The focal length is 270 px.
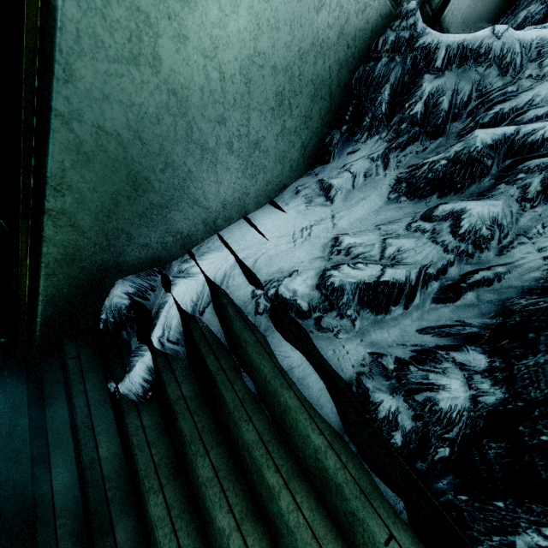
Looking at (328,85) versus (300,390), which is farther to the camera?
(328,85)

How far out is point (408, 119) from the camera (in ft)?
4.75

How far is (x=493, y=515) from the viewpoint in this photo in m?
0.78

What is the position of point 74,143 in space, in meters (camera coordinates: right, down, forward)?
(-0.79, -0.52, 1.09)

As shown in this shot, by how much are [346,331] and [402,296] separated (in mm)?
282

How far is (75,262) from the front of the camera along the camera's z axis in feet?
4.55

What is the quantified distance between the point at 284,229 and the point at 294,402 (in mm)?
957

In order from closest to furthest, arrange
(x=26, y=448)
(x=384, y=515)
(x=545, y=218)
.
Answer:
(x=384, y=515) < (x=545, y=218) < (x=26, y=448)

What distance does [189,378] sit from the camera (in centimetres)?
136

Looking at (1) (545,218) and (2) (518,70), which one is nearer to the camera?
(1) (545,218)

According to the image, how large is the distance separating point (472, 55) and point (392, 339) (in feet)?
4.78

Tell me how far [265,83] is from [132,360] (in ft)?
5.11

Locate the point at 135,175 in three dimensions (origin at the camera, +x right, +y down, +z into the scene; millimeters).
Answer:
(-649, -464, 1285)

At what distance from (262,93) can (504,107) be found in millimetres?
1124

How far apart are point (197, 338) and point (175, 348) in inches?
6.1

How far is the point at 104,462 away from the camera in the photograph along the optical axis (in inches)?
46.7

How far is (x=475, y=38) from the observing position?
4.45 feet

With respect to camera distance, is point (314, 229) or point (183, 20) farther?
point (314, 229)

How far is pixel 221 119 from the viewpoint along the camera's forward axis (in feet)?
4.41

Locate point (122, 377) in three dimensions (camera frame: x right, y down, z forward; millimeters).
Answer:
(-755, 515, 1368)

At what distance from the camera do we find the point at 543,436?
28.0 inches

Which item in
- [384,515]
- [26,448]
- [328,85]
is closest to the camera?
[384,515]

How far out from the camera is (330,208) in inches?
62.7
